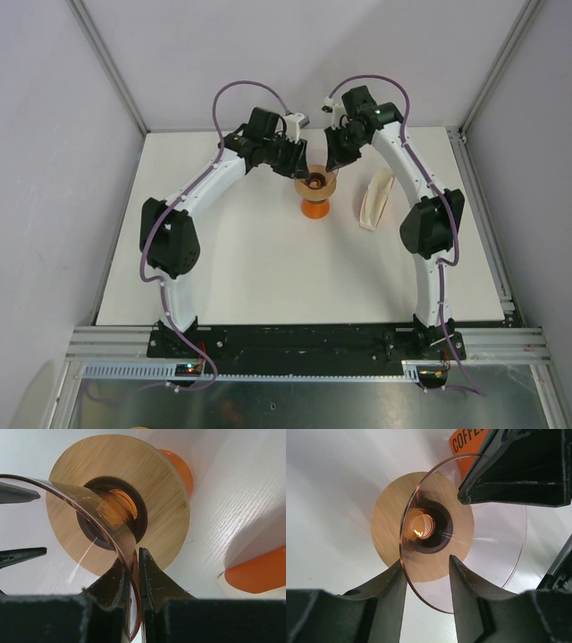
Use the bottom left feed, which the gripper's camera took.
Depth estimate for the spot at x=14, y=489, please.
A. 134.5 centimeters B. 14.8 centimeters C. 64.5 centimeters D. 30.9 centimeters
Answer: B
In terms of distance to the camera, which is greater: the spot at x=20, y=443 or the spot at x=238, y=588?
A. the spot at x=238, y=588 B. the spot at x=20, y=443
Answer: B
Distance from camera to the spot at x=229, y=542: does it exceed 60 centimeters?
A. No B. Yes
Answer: A
